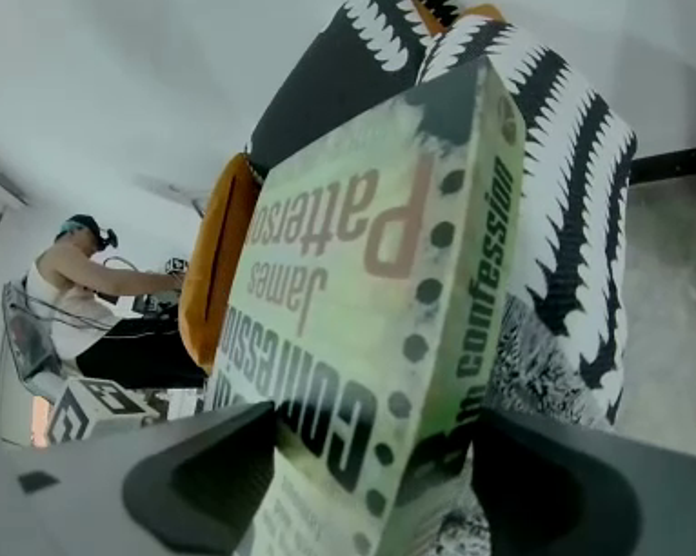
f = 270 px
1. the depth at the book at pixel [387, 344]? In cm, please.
6.2
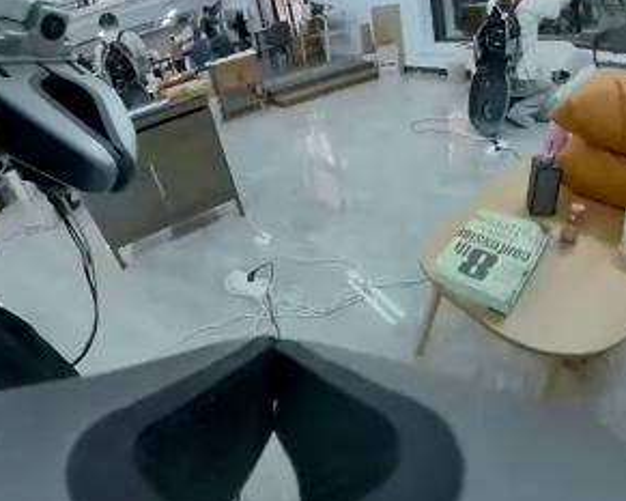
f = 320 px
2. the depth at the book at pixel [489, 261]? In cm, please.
61.8
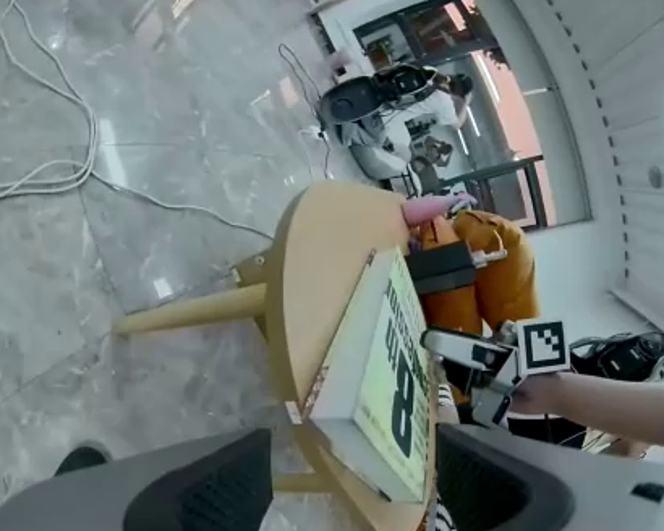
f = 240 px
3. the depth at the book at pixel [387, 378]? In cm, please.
16.2
